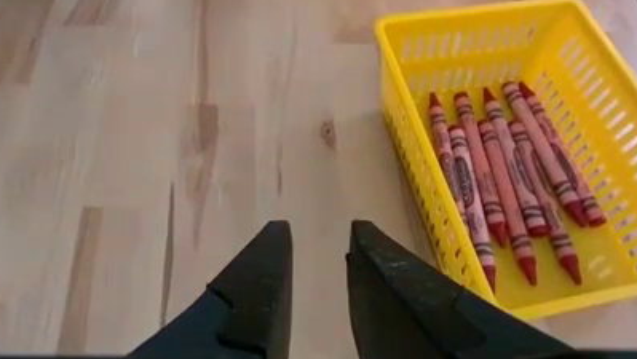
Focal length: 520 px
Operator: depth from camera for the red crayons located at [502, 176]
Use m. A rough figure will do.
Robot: approx. 0.27 metres
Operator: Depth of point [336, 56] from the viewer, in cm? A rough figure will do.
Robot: approx. 32 centimetres
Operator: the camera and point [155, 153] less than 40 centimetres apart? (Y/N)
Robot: Y
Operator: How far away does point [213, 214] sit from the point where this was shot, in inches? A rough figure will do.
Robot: approx. 10 inches
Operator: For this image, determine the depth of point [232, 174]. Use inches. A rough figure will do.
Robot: approx. 11 inches
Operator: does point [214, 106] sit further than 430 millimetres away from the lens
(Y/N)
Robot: N
